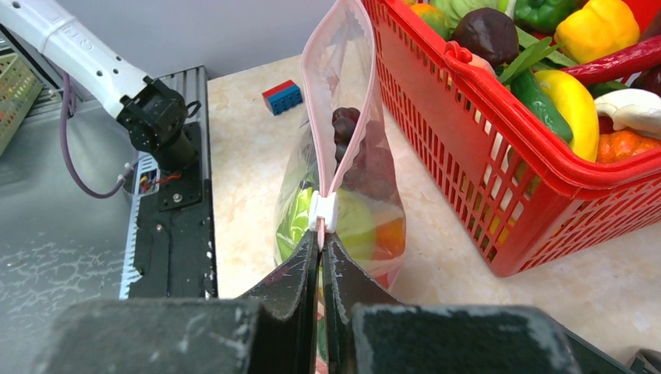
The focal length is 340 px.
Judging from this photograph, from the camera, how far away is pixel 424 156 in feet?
1.567

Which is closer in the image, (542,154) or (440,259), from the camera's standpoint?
(542,154)

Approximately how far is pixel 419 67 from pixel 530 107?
119 mm

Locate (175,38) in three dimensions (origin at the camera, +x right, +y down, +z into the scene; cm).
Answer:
(-33.6, -32.7, 72.4)

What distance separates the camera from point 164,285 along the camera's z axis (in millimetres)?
445

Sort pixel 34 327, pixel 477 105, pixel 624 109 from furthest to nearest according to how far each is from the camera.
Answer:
pixel 34 327, pixel 624 109, pixel 477 105

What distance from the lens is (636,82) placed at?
1.155 feet

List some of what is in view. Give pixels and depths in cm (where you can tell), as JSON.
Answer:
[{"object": "zipper", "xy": [311, 101]}, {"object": "small blue-and-red block", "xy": [283, 95], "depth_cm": 62.1}]

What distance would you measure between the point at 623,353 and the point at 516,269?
124mm

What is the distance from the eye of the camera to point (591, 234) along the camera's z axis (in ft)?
1.085

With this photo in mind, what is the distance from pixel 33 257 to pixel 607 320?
76.1 cm

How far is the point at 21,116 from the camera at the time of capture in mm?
735

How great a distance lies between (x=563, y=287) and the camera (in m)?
0.380

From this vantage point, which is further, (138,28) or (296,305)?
(138,28)

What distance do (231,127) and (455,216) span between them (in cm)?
42.9

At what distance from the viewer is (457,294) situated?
392mm

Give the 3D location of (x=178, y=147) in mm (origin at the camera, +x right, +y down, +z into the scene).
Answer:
(-243, -66, 534)

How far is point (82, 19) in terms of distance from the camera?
0.653m
